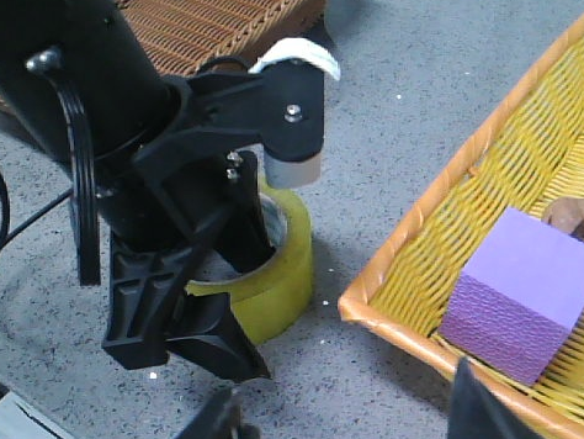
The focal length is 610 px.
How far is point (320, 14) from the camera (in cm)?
58.0
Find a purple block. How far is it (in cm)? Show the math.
Location: (526, 284)
Edge pixels: (466, 265), (574, 323)
Size in the image = √((574 - 466)² + (323 - 265)²) = 123 px
True size ≈ 5.8 cm
Distance = focal length · true size / size in the image = 610 · 5.8 / 123 = 28.8 cm
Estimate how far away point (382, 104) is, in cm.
52.9
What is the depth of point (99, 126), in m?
0.225
